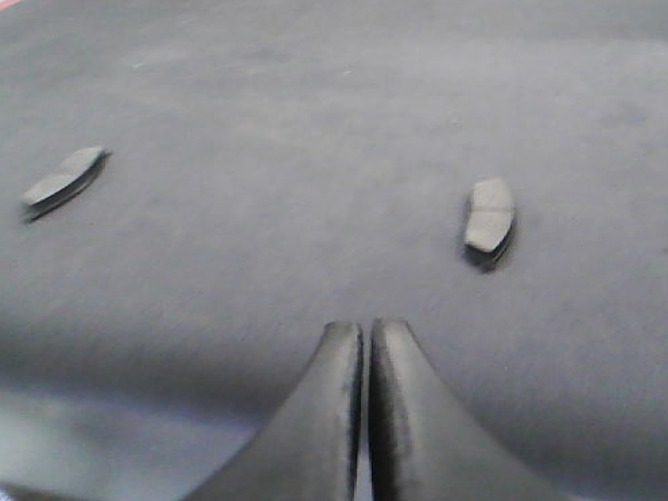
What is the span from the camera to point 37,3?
1.13 meters

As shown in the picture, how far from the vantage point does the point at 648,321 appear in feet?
1.44

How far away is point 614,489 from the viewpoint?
0.38 metres

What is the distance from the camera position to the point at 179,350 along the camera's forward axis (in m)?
0.47

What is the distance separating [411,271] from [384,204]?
0.298 ft

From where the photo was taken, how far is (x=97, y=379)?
0.48m

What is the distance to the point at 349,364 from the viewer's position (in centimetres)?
10.0

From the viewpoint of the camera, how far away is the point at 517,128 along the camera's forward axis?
2.143 feet

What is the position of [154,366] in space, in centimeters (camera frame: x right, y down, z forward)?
(-12.3, 7.9, 47.1)

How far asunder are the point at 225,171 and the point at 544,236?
29.9 cm

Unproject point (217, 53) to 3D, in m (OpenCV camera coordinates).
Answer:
(-0.155, -0.263, 0.880)

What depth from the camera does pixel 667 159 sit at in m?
0.58

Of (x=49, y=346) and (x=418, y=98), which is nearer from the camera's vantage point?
(x=49, y=346)

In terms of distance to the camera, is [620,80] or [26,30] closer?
[620,80]

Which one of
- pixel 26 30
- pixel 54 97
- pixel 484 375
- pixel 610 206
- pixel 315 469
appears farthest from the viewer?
pixel 26 30

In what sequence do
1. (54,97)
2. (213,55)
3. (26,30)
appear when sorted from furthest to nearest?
(26,30) → (213,55) → (54,97)

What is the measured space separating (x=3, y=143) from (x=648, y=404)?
65.8 cm

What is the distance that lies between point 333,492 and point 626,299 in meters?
0.43

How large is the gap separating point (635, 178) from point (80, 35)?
79.6 centimetres

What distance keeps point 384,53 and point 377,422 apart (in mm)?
785

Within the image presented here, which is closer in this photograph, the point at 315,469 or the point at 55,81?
the point at 315,469

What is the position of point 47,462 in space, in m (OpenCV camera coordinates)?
(-0.197, 0.146, 0.485)

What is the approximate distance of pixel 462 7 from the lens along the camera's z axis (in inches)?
37.62
